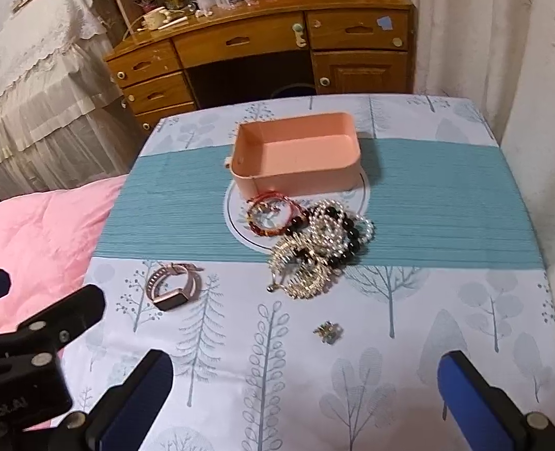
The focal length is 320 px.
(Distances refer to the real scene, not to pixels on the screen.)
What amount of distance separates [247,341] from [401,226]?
23.0 centimetres

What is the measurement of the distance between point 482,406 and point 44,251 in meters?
0.95

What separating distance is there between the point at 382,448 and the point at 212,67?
143.0 centimetres

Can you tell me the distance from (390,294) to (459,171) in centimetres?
23.0

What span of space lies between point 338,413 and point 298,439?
4.7 cm

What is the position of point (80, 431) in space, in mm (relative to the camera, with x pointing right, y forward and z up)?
(-56, 60, -53)

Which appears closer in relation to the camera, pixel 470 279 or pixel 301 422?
pixel 301 422

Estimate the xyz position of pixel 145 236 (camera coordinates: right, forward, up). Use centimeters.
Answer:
(-20.2, 45.6, -1.2)

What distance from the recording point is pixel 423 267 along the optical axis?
33.3cm

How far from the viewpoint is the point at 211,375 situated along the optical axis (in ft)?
1.02

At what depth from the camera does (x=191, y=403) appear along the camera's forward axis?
29.7cm

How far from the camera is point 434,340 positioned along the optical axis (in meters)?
0.28

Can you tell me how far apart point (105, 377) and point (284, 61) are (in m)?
1.43

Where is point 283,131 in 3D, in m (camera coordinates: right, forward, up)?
(0.007, 0.493, 0.151)

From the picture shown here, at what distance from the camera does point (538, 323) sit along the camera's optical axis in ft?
0.84

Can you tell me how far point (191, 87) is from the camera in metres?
1.18

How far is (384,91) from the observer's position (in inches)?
41.10

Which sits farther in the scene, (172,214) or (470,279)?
(172,214)

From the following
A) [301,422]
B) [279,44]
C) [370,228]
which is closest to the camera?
[301,422]

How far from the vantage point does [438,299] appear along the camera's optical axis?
1.003ft

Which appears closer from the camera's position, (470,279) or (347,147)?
(470,279)

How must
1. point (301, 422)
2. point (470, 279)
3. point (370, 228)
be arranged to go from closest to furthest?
point (301, 422)
point (470, 279)
point (370, 228)

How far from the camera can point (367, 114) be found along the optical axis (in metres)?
0.52
